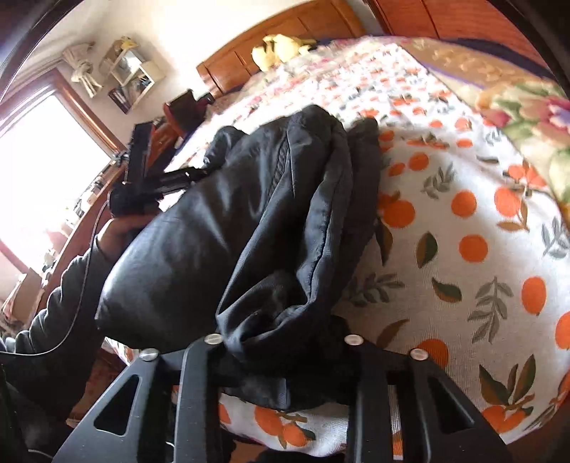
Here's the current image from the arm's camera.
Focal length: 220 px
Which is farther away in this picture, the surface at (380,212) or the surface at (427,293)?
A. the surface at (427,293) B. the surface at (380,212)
B

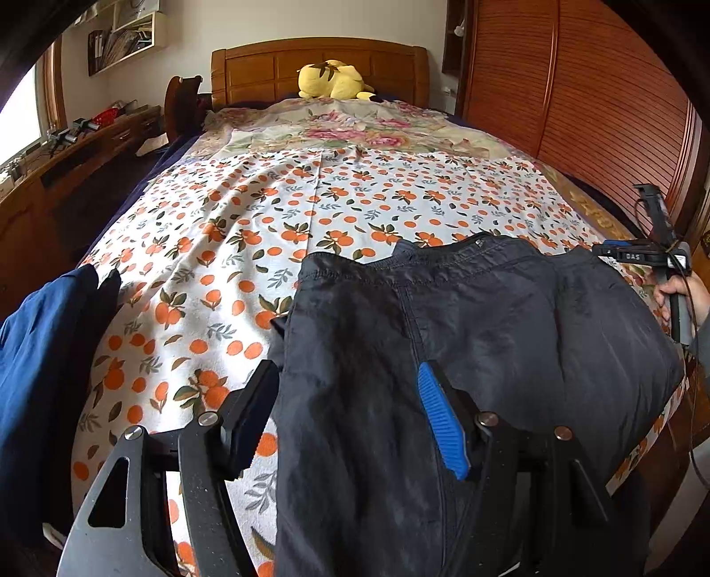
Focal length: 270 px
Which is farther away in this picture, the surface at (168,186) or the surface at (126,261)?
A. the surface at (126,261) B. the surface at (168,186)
B

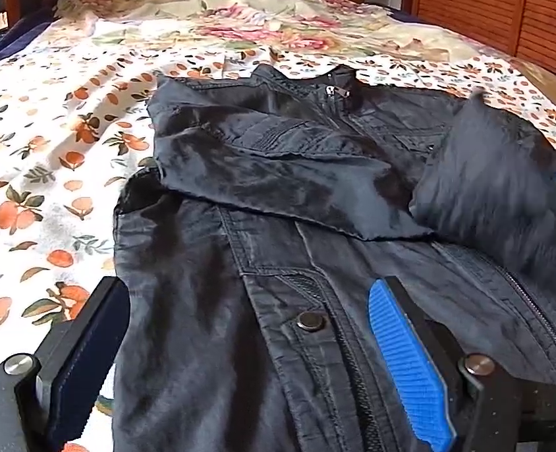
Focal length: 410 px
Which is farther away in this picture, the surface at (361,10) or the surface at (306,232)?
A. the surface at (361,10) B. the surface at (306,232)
A

